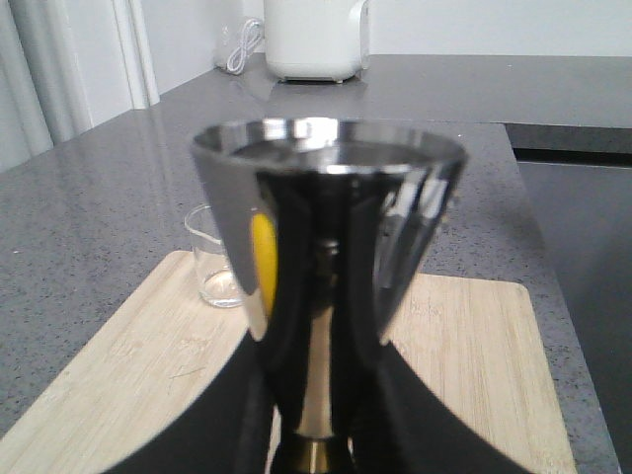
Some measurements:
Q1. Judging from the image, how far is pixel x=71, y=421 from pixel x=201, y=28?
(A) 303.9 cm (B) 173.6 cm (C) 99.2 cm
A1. (C) 99.2 cm

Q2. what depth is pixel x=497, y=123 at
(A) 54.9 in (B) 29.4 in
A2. (B) 29.4 in

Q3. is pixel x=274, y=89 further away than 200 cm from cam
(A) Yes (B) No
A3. (B) No

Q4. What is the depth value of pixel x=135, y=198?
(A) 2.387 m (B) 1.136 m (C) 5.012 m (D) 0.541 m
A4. (D) 0.541 m

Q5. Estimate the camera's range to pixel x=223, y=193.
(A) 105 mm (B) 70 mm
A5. (B) 70 mm

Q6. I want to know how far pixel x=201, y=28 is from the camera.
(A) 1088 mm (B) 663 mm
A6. (A) 1088 mm

